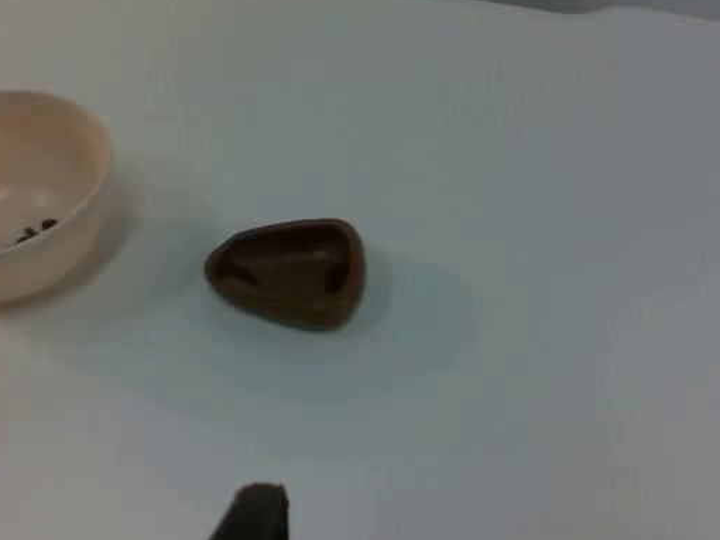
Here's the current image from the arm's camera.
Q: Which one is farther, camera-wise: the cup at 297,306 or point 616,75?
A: point 616,75
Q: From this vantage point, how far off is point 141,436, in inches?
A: 17.5 inches
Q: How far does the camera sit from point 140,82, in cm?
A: 65.8 centimeters
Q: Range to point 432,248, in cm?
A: 54.0 centimeters
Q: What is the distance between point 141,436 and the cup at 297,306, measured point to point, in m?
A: 0.110 meters
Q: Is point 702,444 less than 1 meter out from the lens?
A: yes
